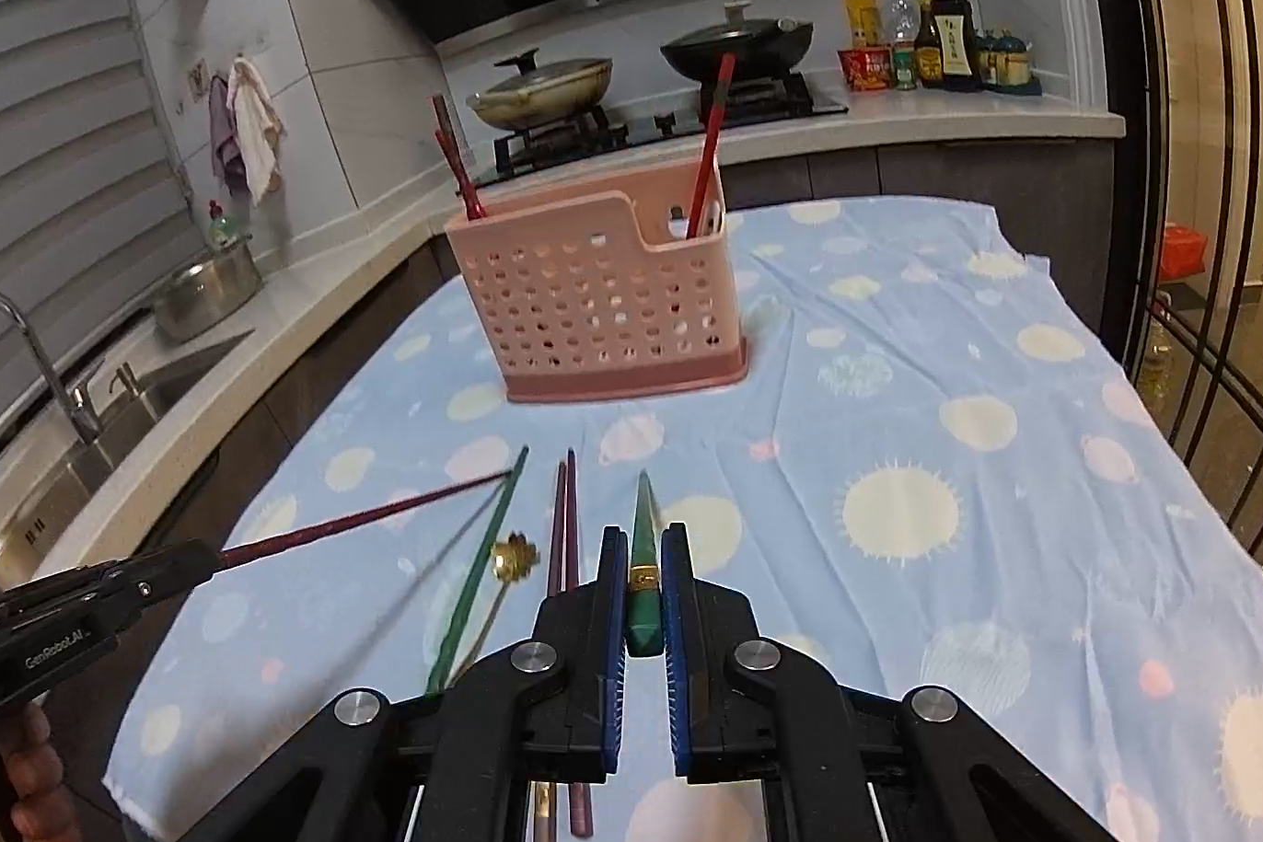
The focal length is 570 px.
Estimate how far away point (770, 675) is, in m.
0.07
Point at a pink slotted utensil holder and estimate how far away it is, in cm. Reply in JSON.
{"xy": [595, 303], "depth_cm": 36.9}
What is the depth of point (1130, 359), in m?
0.91
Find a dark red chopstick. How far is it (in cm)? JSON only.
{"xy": [727, 63], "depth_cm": 33.2}
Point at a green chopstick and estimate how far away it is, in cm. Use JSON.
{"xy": [487, 544], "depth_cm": 31.6}
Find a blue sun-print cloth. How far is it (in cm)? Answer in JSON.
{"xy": [932, 486], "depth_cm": 27.2}
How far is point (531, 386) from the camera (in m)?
0.43
